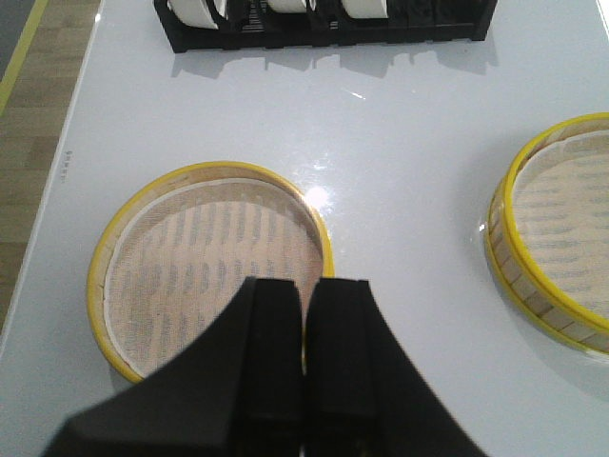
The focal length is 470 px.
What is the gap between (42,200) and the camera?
543 millimetres

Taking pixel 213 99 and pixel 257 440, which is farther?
pixel 213 99

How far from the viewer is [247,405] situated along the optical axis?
73 mm

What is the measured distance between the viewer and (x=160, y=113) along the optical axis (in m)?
0.590

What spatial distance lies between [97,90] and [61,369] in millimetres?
351

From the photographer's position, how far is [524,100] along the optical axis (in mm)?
545

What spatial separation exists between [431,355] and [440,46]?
15.08 inches

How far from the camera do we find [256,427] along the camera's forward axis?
0.072m

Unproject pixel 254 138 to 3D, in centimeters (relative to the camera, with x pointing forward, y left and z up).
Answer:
(56.1, 6.1, 8.3)

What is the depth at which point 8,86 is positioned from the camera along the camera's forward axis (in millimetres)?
1726

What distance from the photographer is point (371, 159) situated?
0.531 metres

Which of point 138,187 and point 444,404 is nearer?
point 444,404

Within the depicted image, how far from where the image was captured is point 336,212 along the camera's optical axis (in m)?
0.507

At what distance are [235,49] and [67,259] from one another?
334 millimetres

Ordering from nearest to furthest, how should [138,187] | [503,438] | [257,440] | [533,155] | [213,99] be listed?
[257,440] < [503,438] < [533,155] < [138,187] < [213,99]

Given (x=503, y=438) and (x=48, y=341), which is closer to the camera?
(x=503, y=438)

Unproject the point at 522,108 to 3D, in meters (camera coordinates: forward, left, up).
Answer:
(0.541, -0.250, 0.114)

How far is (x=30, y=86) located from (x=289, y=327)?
1978 mm

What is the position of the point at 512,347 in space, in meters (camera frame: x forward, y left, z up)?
(0.423, -0.186, -0.126)

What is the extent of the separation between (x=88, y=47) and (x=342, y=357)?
2.274 ft

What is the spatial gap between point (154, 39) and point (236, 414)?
0.666 metres

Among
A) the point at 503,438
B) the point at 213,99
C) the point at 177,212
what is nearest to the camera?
the point at 503,438

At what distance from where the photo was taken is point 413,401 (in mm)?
75
